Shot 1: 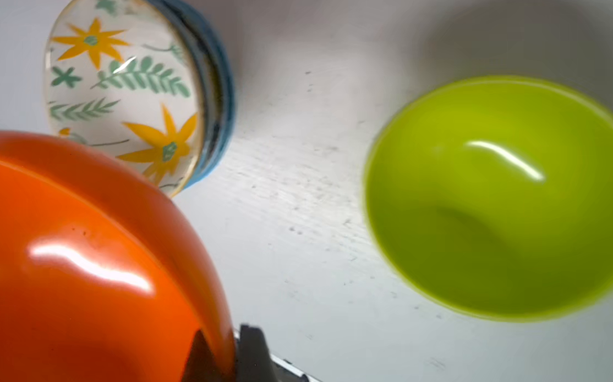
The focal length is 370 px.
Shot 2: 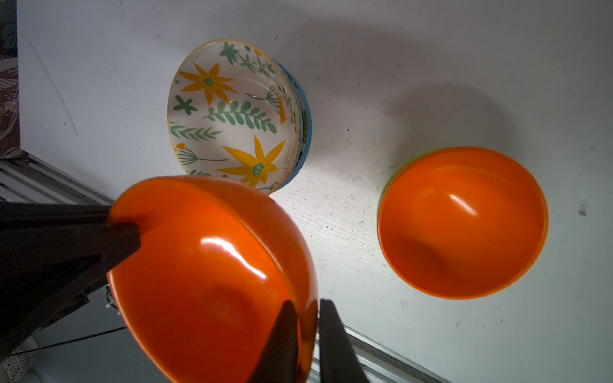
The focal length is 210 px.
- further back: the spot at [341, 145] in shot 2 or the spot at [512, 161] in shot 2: the spot at [341, 145] in shot 2
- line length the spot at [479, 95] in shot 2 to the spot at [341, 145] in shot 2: 135 mm
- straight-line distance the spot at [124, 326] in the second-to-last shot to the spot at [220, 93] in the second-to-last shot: 127 mm
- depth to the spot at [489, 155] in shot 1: 230 mm
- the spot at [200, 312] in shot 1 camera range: 74 mm
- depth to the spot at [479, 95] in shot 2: 203 mm
